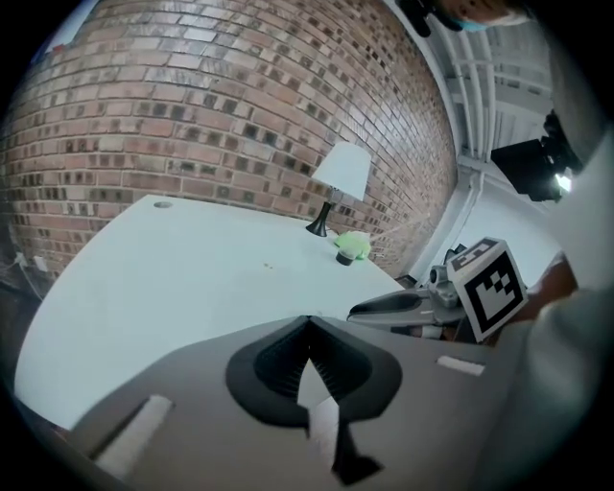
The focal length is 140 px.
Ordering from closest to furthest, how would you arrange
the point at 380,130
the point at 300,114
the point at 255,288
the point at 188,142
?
the point at 255,288 → the point at 188,142 → the point at 300,114 → the point at 380,130

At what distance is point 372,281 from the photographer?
0.394 meters

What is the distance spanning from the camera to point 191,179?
0.397 metres

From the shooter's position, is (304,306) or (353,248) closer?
(304,306)

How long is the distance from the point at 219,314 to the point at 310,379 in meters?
0.133

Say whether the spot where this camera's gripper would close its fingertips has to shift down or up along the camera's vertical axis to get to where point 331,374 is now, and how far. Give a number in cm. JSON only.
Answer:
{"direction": "down", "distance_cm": 2.8}

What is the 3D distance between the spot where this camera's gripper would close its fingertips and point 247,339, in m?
0.060

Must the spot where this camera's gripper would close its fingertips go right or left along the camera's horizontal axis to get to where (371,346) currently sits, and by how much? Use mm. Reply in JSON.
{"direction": "right", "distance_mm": 23}

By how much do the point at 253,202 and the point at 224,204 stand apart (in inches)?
4.47

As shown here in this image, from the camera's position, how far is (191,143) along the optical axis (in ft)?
1.106

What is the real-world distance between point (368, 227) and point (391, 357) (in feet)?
3.640

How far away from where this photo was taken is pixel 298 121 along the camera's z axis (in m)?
0.459

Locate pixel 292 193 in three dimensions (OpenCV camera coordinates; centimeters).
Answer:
(-6.1, -22.8, 61.6)

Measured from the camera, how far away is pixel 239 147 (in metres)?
0.422

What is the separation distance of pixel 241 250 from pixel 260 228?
0.148m

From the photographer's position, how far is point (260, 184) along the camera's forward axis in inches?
20.94

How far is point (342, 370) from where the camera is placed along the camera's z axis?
0.211 feet

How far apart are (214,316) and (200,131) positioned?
1.771 feet

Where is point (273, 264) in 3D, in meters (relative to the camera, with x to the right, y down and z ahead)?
(-0.067, 0.041, 0.297)

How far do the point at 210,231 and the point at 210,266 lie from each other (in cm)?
12.9

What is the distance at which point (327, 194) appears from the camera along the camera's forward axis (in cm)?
70.9

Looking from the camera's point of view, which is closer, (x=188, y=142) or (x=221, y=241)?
(x=221, y=241)

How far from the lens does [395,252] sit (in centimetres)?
162.2

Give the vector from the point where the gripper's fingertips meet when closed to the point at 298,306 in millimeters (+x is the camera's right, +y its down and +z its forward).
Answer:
(-19, 46, 111)

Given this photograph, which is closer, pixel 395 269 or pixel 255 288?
pixel 255 288

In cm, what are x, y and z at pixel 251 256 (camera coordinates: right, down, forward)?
(-11.2, 2.5, 28.9)

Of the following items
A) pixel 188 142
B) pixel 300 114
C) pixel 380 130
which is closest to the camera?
pixel 188 142
